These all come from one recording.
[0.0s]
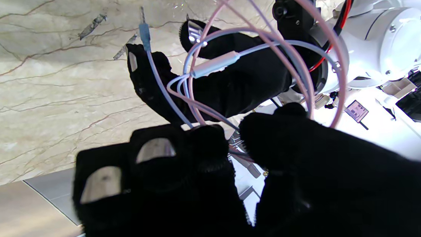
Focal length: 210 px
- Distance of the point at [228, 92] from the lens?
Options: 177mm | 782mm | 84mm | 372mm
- 177mm
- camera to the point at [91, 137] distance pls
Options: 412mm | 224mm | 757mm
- 412mm
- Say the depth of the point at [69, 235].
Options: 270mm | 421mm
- 421mm
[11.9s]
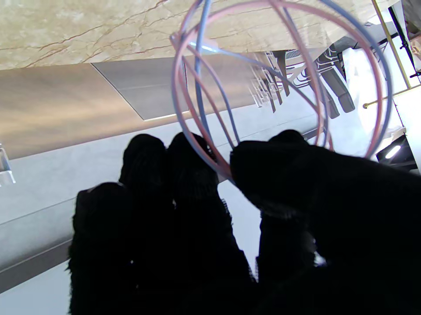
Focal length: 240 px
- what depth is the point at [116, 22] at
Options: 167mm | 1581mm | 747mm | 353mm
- 353mm
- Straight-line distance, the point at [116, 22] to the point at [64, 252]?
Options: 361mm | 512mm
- 361mm
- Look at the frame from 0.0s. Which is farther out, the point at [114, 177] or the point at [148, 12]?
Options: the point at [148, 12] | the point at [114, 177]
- the point at [148, 12]
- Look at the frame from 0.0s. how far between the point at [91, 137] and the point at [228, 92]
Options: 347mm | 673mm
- 347mm
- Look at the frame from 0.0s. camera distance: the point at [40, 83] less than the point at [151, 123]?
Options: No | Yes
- Yes
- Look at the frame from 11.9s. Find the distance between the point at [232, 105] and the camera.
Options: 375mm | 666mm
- 666mm
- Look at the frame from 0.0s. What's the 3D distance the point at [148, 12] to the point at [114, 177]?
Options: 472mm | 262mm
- 262mm
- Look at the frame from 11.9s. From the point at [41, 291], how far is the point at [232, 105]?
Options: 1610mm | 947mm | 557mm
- 557mm
